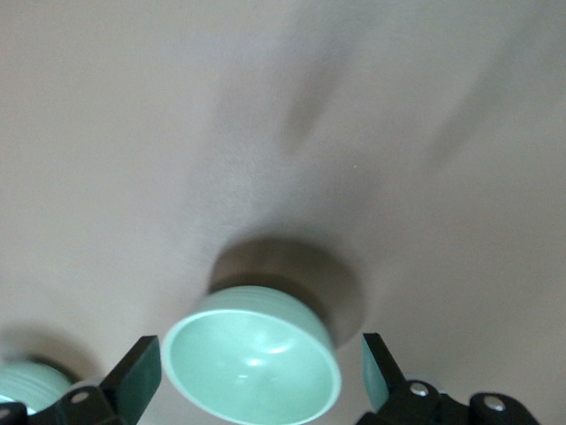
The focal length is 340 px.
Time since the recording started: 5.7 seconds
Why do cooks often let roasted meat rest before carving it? Resting helps the meat keep more of its juices when it is cut.
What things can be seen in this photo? Two mint green pieces of dishware, one of them a bowl, and two black gripper fingers are in view over a pale surface.
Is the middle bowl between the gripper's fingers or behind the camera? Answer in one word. Between
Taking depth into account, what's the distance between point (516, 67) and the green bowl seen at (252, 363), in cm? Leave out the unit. 27.8
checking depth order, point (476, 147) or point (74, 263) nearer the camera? point (476, 147)
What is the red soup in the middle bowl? There is no red soup, as the middle bowl looks empty.
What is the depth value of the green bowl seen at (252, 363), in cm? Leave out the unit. 29.0
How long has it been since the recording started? 5.7 seconds
